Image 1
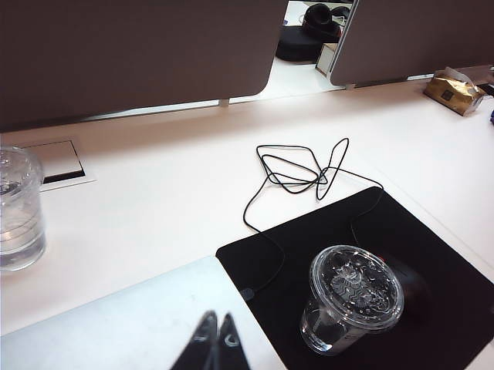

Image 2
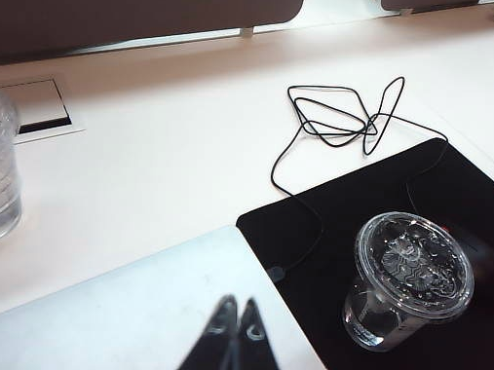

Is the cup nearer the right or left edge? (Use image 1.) right
